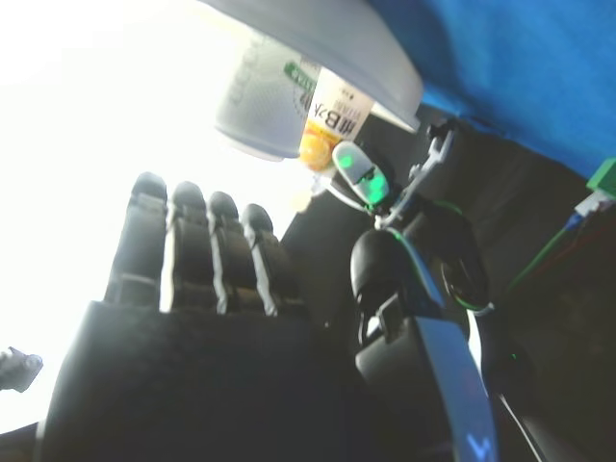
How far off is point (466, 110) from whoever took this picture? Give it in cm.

Point (466, 110) has a depth from the camera of 41.2 centimetres.

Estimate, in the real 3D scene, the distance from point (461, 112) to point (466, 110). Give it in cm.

The actual distance between point (461, 112) and point (466, 110) is close to 3.1 centimetres.

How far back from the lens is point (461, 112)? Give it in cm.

Point (461, 112) is at a depth of 44.0 centimetres.

